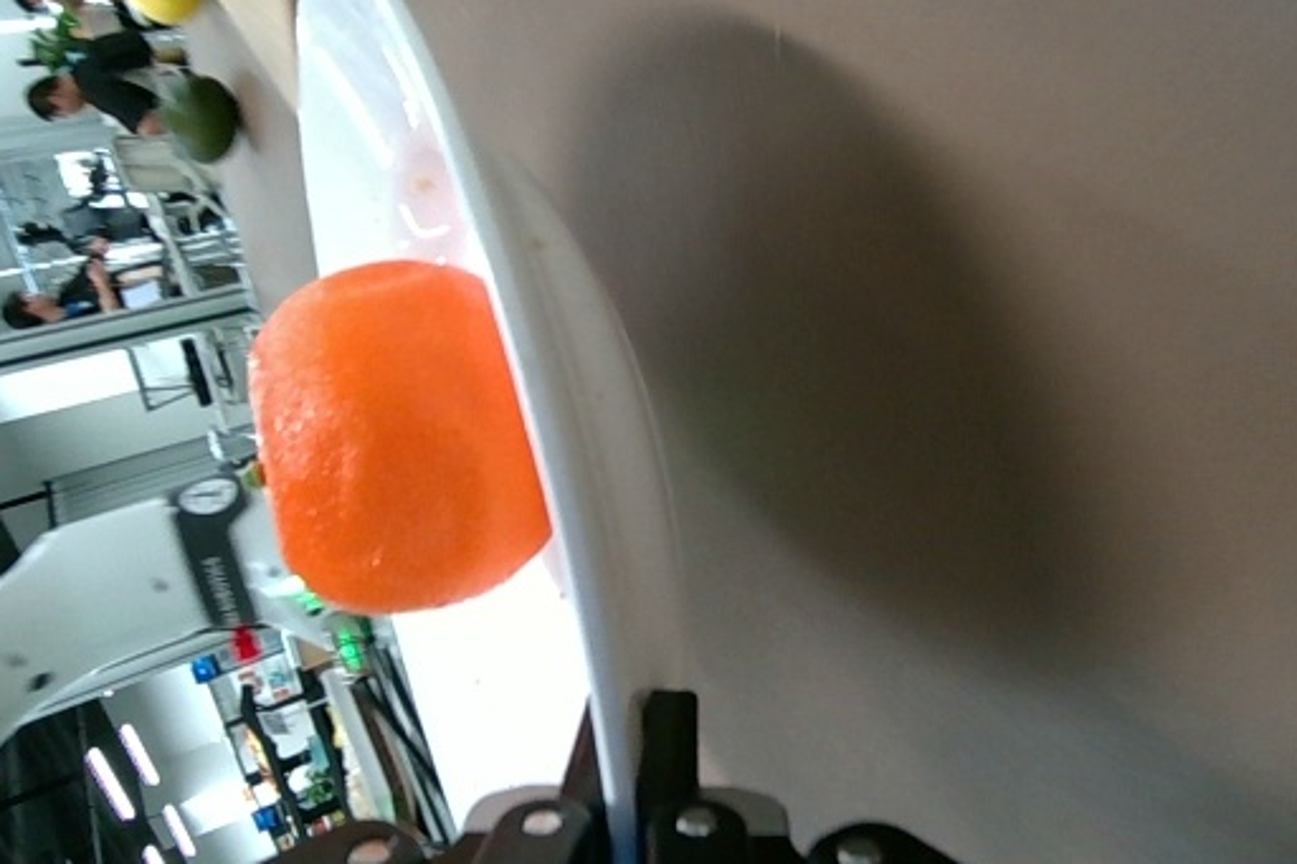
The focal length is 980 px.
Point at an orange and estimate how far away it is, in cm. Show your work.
Location: (398, 472)
Edge pixels: (346, 272), (433, 603)
Size in pixels = sqrt((433 - 346)**2 + (603 - 272)**2) = 342 px
True size ~ 6.2 cm
Depth = focal length * true size / size in pixels = 980 * 6.2 / 342 = 17.8 cm
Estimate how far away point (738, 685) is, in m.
0.277
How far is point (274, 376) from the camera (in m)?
0.172
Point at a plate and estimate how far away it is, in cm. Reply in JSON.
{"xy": [398, 186], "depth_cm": 21.8}
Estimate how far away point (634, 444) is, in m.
0.146
